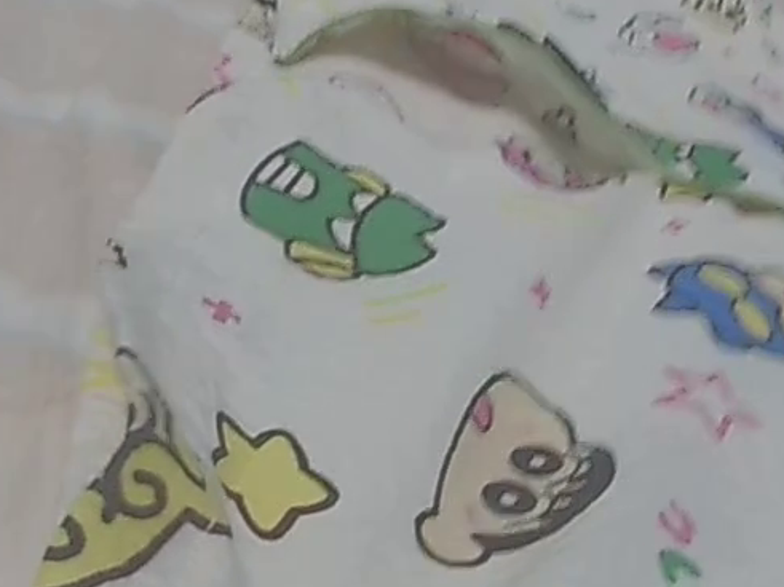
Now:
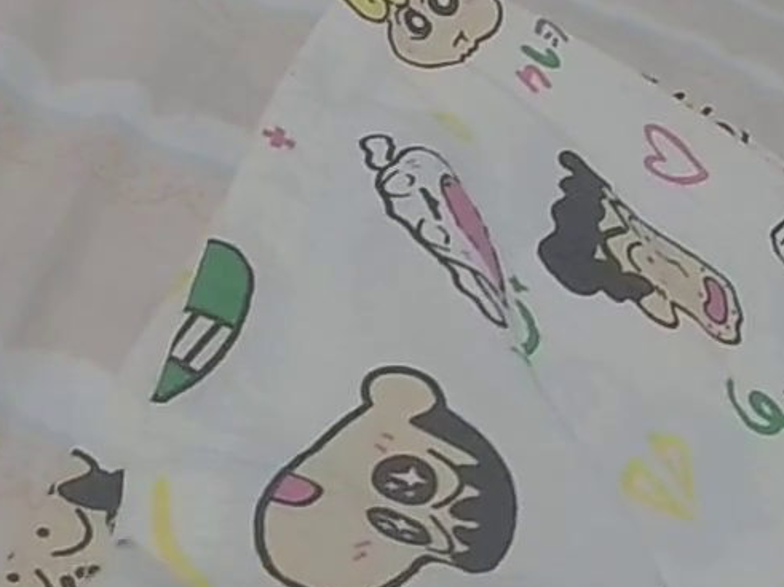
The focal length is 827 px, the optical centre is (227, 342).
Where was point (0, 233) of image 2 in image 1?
out of view
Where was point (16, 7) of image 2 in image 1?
out of view
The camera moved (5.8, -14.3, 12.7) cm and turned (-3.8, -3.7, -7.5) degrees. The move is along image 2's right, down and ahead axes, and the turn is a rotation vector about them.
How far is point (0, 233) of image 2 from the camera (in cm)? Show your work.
In image 1: out of view, so can't triangulate
Depth by eye ≈ 16.7 cm
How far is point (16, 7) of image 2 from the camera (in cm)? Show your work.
In image 1: out of view, so can't triangulate
Depth by eye ≈ 21.5 cm
